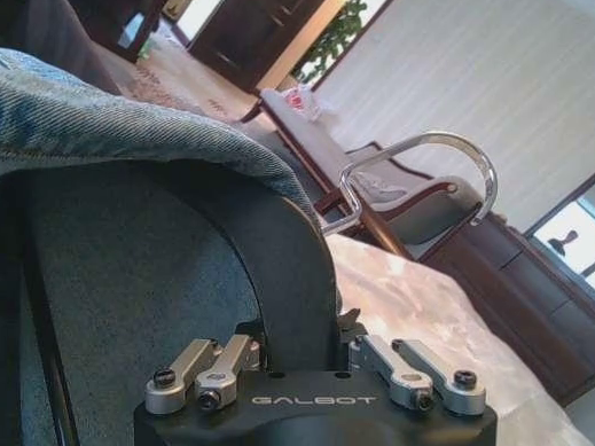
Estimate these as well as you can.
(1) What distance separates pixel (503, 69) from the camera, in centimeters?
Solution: 348.6cm.
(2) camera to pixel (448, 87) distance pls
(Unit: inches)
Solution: 145.8in.
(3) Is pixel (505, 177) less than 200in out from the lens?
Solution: Yes.
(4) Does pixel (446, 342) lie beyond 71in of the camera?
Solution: No.
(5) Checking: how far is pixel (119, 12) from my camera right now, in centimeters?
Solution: 296.3cm.
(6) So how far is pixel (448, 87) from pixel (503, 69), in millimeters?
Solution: 413mm.
